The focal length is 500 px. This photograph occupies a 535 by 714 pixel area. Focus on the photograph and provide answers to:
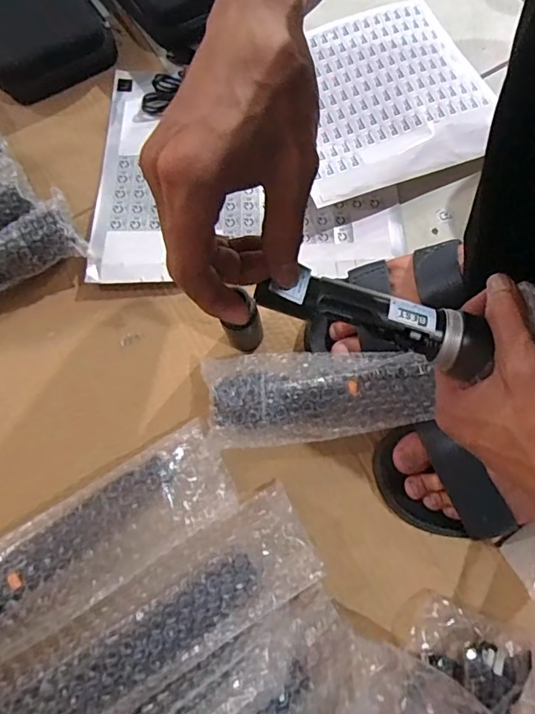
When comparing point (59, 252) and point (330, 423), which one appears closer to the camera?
point (330, 423)

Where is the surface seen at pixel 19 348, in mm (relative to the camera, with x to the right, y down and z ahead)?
(-233, -15, 516)

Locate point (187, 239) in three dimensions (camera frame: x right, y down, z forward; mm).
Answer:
(-32, -49, 205)

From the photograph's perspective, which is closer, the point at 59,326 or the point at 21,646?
the point at 21,646

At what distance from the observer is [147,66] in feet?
1.886

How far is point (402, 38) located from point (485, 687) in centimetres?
64.1

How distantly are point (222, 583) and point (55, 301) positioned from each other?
0.986ft

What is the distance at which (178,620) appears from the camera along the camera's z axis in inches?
16.76

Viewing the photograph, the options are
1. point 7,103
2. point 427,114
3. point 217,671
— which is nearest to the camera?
point 217,671

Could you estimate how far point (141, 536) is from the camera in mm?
451

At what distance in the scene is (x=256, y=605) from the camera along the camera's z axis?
42.6 centimetres

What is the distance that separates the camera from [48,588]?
0.439 m

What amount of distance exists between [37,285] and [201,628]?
1.103ft

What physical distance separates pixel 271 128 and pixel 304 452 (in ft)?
1.109

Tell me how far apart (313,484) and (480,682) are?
179mm

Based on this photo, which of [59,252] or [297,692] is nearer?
[297,692]

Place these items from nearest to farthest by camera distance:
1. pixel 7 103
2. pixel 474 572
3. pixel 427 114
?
1. pixel 474 572
2. pixel 427 114
3. pixel 7 103

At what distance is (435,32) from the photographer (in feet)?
1.800

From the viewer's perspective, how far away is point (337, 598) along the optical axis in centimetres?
45.6

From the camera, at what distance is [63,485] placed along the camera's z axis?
490mm

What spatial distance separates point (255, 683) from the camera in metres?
0.387

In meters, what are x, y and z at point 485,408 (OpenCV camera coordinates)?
(0.109, 0.023, 0.250)

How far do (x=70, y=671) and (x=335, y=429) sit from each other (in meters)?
0.248
